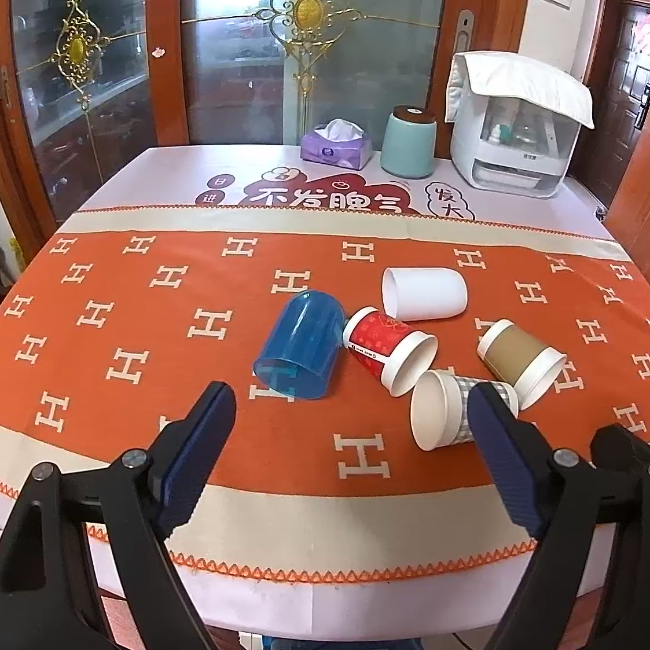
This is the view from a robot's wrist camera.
<question>what depth is the purple tissue box at (355, 153) at
In millimetres, please. Return JSON.</question>
<answer>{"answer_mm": 731}</answer>
<question>what depth is the plain white cup at (415, 294) at
In millimetres, please. Return JSON.</question>
<answer>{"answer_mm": 410}</answer>
<question>what depth is the red printed paper cup at (396, 352) at
In millimetres, please. Return JSON.</question>
<answer>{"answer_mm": 331}</answer>
<question>Quick check: width of the plain white cup at (415, 294) (millimetres)? Return JSON.</question>
<answer>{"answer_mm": 63}</answer>
<question>What size is the plain white cup at (415, 294) along its longest edge (millimetres)? Return JSON.</question>
<answer>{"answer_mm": 108}</answer>
